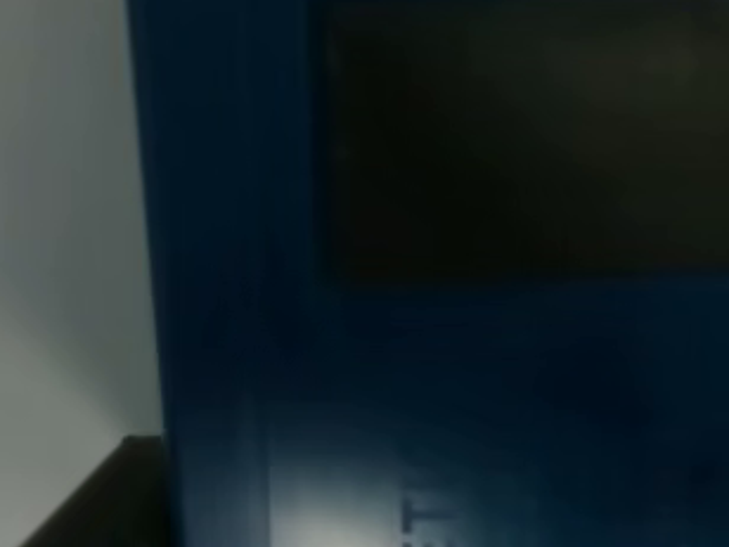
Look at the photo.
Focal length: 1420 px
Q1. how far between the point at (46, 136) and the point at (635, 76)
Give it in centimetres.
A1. 5.7 cm

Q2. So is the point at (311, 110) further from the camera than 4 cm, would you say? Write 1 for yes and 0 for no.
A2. 1

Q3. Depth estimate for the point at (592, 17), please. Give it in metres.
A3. 0.089 m

